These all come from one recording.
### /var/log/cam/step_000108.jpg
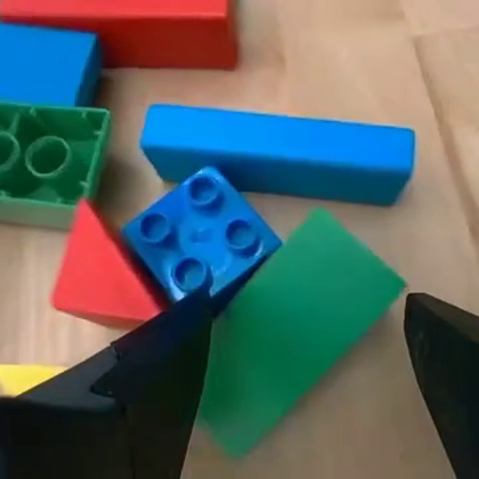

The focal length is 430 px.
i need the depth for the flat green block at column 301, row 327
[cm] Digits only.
10.8

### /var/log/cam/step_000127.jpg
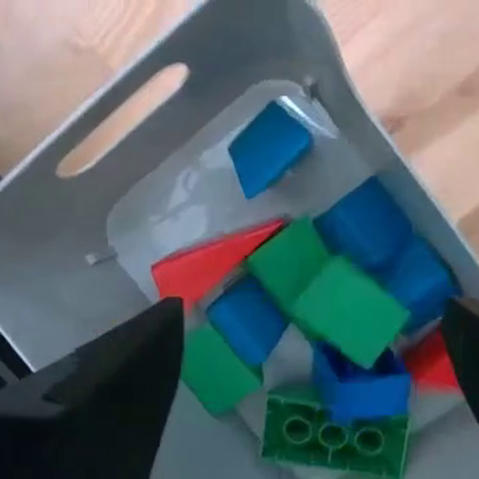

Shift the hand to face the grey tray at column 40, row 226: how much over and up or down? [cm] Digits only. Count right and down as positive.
(-9.9, -0.5)

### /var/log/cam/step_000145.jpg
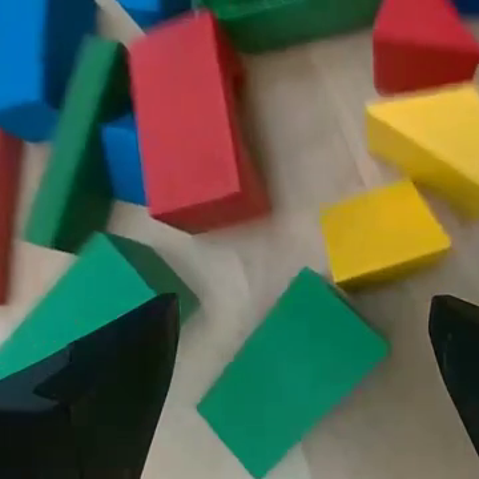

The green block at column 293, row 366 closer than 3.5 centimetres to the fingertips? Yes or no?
yes

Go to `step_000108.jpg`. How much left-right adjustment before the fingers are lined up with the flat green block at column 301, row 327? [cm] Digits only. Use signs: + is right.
-0.2

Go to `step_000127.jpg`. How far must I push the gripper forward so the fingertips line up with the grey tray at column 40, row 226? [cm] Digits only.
6.1

